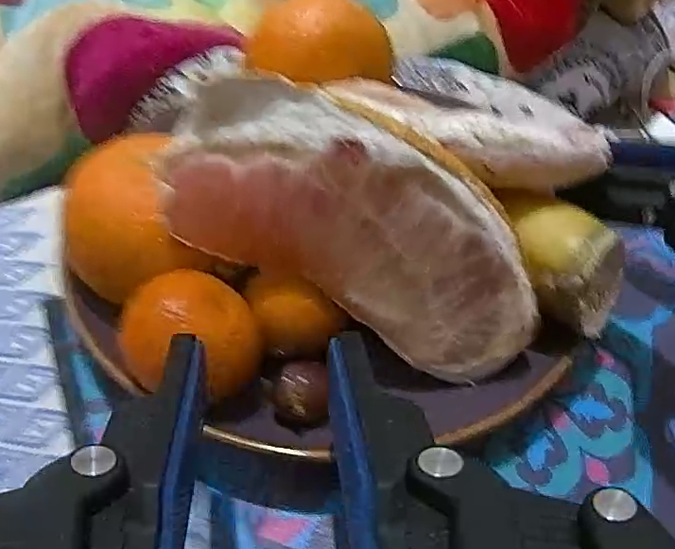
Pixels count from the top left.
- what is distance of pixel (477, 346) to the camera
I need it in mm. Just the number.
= 161
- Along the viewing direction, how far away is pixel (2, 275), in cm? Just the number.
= 20
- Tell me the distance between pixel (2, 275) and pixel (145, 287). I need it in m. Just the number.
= 0.10
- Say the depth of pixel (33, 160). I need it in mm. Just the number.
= 350
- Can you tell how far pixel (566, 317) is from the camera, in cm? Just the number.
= 16
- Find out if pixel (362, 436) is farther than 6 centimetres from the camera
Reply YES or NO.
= YES
